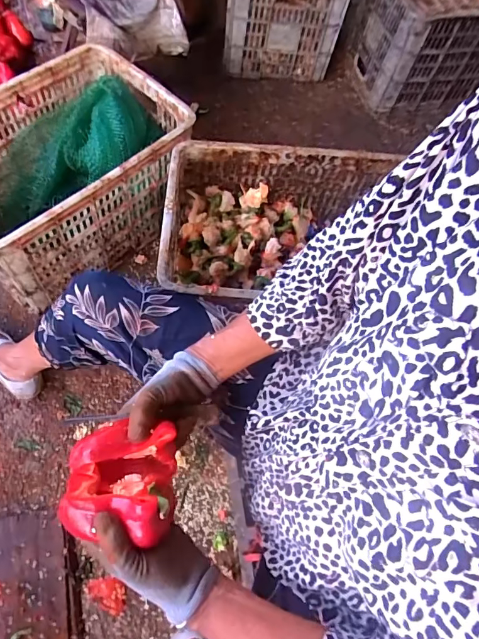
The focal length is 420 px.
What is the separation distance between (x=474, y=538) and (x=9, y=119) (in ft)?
3.57

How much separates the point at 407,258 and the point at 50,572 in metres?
0.78

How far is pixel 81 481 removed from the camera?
418mm

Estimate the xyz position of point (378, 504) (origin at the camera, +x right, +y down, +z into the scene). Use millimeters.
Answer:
(91, 123, 287)

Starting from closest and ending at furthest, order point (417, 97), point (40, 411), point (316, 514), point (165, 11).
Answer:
point (316, 514) < point (40, 411) < point (165, 11) < point (417, 97)

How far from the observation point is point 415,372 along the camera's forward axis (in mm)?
262

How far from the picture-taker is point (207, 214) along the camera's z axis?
3.021 feet

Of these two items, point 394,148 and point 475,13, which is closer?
point 475,13

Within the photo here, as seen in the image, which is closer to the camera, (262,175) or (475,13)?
(262,175)

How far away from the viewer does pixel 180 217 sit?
0.96 meters

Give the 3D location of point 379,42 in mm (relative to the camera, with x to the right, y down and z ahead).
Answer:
(401, -806, 1287)

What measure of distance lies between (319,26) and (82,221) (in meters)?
0.96

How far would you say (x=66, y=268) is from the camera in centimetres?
90.1

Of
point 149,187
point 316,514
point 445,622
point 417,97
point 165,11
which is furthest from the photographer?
point 417,97

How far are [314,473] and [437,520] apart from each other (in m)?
0.18

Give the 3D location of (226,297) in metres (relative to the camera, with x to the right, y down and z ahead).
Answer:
(-0.024, -0.036, 0.710)

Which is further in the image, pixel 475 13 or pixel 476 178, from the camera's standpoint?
pixel 475 13

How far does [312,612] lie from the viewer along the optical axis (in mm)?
431

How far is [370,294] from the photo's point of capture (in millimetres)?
357

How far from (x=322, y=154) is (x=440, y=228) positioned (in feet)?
2.21

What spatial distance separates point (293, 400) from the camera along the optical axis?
0.49 m

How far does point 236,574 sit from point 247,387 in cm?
42.9

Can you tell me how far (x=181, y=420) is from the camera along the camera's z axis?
46.9 cm
